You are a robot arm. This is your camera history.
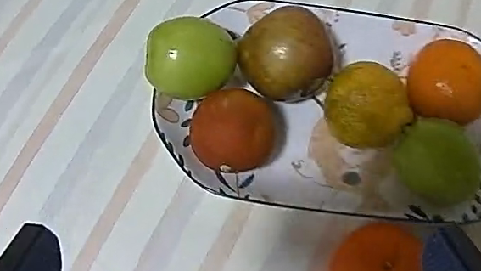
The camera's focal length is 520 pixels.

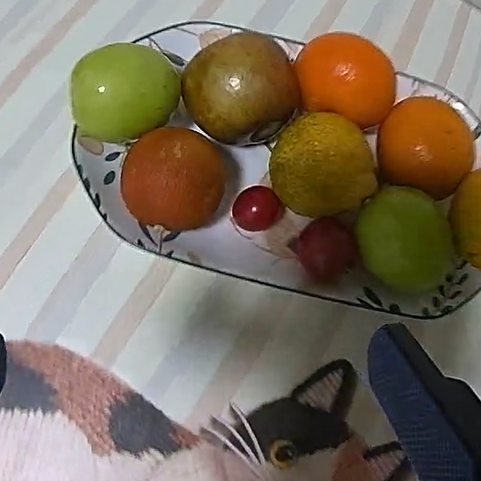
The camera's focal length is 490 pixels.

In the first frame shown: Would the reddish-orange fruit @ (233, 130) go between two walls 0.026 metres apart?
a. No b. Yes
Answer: a. No
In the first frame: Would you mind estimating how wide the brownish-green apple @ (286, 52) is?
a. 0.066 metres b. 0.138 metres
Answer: a. 0.066 metres
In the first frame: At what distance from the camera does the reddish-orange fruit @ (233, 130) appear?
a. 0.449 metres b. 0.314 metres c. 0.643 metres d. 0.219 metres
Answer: b. 0.314 metres
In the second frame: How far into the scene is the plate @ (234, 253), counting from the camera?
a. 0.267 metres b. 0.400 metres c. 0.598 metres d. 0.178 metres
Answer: a. 0.267 metres
